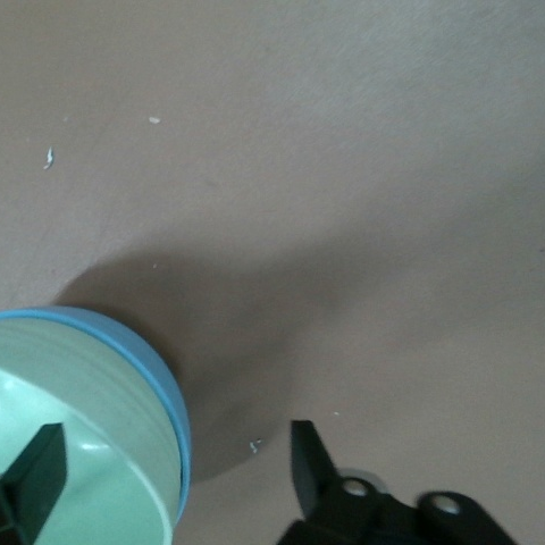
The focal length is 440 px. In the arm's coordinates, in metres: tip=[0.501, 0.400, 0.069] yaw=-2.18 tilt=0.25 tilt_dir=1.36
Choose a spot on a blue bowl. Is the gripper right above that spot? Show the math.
Blue bowl: at (153, 368)
Spot straight below the gripper: (178, 434)
Offset right in the picture ≈ -0.015 m
Offset up in the picture ≈ 0.018 m
Picture right, in the arm's axes = (cos(yaw), sin(yaw)) = (cos(-2.18), sin(-2.18)) = (-0.572, -0.820)
Picture up, in the arm's axes = (-sin(yaw), cos(yaw)) = (0.820, -0.572)
Move = offset right × picture right + offset up × picture up = -0.015 × (-0.572, -0.820) + 0.018 × (0.820, -0.572) = (0.023, 0.002) m
Goal = tip + move = (0.501, 0.400) + (0.023, 0.002) = (0.524, 0.402) m
Distance to move = √(0.023² + 0.002²) = 0.023 m
Lined up (within 0.02 m)? 0.023 ≥ 0.02, so no
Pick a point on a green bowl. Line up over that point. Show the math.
Green bowl: at (13, 421)
Spot straight below the gripper: (178, 434)
Offset right in the picture ≈ -0.097 m
Offset up in the picture ≈ -0.025 m, ignoring height (the point only appears above the landing spot because of the viewpoint)
Picture right, in the arm's axes = (cos(yaw), sin(yaw)) = (cos(-2.18), sin(-2.18)) = (-0.572, -0.820)
Picture up, in the arm's axes = (-sin(yaw), cos(yaw)) = (0.820, -0.572)
Move = offset right × picture right + offset up × picture up = -0.097 × (-0.572, -0.820) + (-0.025) × (0.820, -0.572) = (0.035, 0.094) m
Goal = tip + move = (0.501, 0.400) + (0.035, 0.094) = (0.536, 0.494) m
Distance to move = √(0.035² + 0.094²) = 0.100 m
Lined up before moving (within 0.02 m)? 0.100 ≥ 0.02, so no
